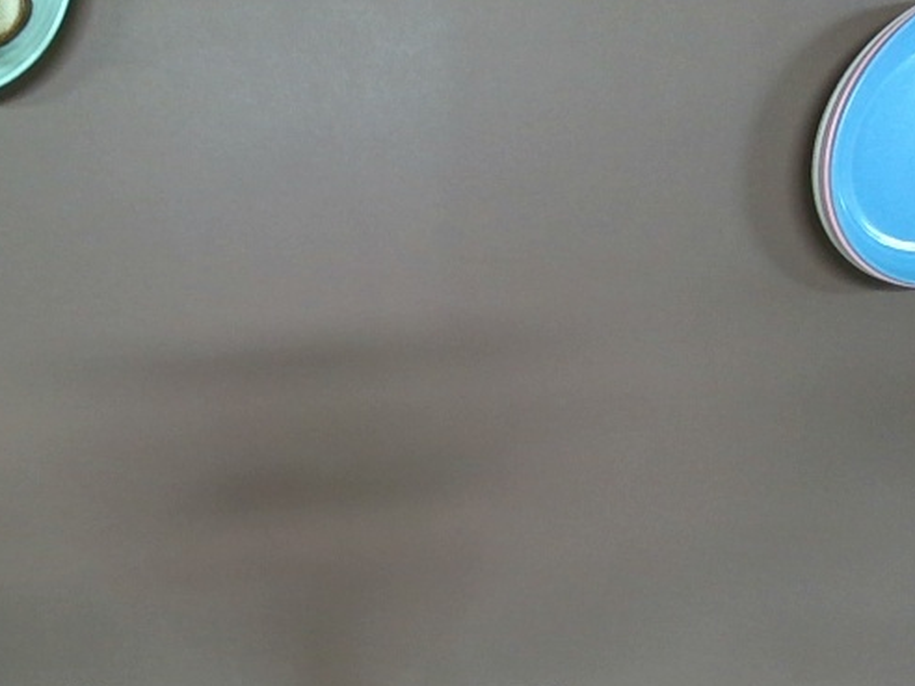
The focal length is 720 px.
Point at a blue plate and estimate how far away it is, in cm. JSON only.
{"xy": [891, 170], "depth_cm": 52.0}
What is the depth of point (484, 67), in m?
0.493
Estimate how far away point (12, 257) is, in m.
0.519
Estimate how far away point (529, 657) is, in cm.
65.8
